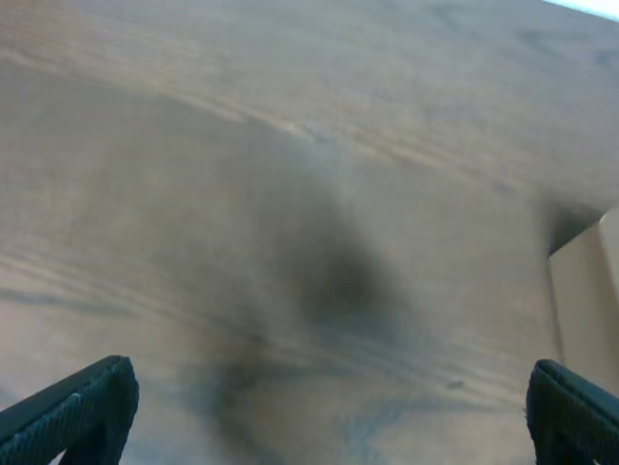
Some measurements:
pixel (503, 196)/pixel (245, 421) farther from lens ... pixel (503, 196)
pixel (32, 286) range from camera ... 271 mm
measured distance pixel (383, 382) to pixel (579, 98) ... 380 mm
